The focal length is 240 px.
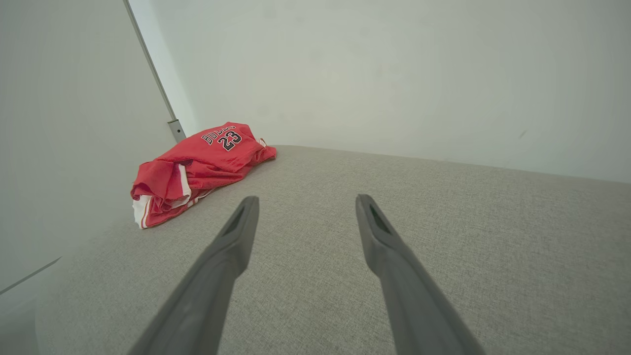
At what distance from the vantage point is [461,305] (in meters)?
0.166

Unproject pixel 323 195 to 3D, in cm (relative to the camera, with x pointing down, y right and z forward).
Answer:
(-0.2, 0.8, 31.8)

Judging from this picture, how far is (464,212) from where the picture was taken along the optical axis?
0.798 feet

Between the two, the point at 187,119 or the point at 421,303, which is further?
the point at 187,119

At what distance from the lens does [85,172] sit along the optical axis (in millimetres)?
805

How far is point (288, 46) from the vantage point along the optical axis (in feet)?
2.051

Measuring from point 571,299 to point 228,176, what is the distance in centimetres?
42.6

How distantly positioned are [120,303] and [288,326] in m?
0.202

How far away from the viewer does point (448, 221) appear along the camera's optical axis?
0.777 feet

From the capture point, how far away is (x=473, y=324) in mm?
154

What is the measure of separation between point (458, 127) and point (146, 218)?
0.586 meters

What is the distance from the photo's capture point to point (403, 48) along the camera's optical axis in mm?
475

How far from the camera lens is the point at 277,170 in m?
0.428

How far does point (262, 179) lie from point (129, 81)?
0.849 metres

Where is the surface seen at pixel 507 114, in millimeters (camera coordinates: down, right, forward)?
(-150, 346, 427)

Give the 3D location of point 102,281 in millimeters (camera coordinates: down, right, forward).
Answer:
(104, -265, 285)

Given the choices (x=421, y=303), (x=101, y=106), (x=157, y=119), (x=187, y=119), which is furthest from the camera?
(x=187, y=119)

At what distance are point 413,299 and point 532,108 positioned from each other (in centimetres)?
51.5

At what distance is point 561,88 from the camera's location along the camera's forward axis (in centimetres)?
36.7

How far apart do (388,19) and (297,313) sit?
0.545m

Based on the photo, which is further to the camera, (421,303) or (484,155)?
(484,155)

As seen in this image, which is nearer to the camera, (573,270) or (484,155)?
(573,270)

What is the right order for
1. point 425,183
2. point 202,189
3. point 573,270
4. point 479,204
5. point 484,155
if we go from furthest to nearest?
point 484,155
point 202,189
point 425,183
point 479,204
point 573,270
